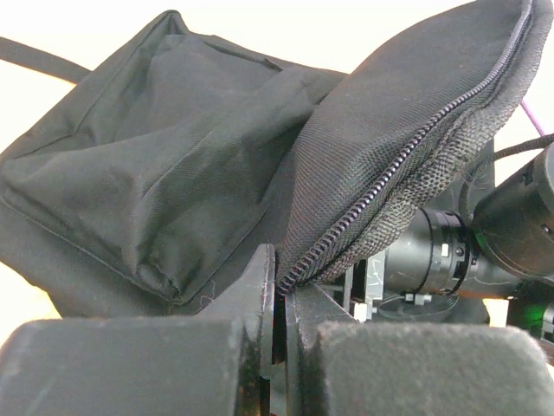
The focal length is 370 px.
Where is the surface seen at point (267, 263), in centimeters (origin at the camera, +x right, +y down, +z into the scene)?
(-0.3, 1.7, 11.7)

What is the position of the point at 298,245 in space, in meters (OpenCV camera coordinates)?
(0.006, 0.011, 0.104)

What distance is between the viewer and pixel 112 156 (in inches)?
10.92

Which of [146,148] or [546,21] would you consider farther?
[146,148]

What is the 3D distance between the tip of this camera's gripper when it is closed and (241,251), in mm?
142

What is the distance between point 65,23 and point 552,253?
0.54 metres

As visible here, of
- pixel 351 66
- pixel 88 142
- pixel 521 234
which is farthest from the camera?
pixel 351 66

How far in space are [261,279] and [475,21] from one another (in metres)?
0.12

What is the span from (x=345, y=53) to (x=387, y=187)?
0.52 metres

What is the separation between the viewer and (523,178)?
17.8 centimetres

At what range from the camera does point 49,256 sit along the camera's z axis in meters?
0.28

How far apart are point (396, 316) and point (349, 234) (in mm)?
224

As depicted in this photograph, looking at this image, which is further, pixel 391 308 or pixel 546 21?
pixel 391 308

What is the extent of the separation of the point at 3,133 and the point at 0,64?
0.09 metres

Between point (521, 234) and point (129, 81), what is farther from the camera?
point (129, 81)

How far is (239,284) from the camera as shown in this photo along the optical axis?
104mm

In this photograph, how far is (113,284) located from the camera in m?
0.27

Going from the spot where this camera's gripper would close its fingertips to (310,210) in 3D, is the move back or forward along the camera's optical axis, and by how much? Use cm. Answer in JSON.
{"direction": "back", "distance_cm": 3.9}

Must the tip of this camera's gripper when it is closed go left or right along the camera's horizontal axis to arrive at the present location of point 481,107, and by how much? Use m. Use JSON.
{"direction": "right", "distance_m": 0.054}

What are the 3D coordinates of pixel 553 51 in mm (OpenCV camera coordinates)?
(481, -271, 635)

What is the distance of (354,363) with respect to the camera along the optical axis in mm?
32

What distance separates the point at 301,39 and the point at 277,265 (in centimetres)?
50.4

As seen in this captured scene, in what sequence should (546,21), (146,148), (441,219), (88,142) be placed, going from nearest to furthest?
1. (546,21)
2. (441,219)
3. (146,148)
4. (88,142)

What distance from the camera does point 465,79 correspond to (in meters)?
0.11

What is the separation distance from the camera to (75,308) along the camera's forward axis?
0.889 ft

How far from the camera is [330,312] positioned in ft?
0.28

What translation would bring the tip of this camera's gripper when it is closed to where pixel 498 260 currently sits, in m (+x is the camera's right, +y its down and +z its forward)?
(0.121, 0.009, 0.055)
